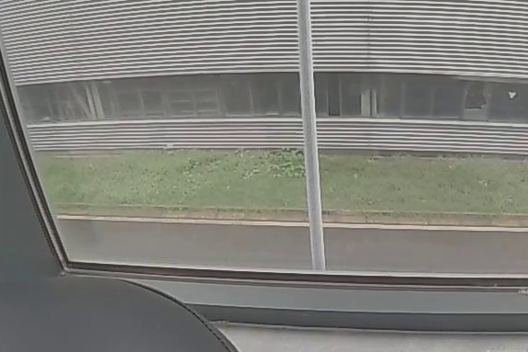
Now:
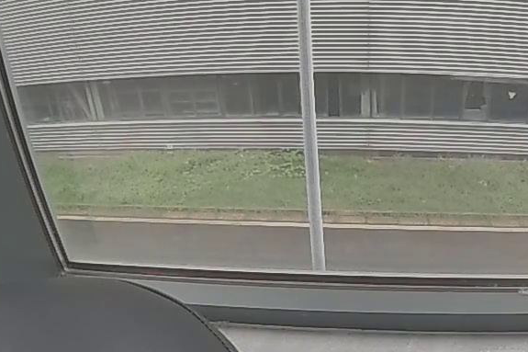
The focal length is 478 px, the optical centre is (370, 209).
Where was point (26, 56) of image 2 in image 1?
[24, 56]
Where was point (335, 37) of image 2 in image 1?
[336, 37]
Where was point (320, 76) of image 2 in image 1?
[321, 76]
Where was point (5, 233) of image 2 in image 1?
[5, 233]
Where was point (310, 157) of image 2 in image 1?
[310, 157]
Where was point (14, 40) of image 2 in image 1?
[13, 41]
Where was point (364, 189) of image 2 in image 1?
[364, 189]
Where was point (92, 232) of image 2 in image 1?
[92, 232]
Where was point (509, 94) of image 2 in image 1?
[509, 94]
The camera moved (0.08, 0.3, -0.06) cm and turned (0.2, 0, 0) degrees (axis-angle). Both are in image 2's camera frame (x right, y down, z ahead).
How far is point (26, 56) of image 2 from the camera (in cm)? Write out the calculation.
Match in image 1: (24, 56)
Lens distortion: too large to triangulate
Depth by eye ≈ 67.1 cm
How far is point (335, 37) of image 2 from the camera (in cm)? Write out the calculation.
Match in image 1: (336, 37)
Lens distortion: too large to triangulate
Depth by eye ≈ 66.8 cm
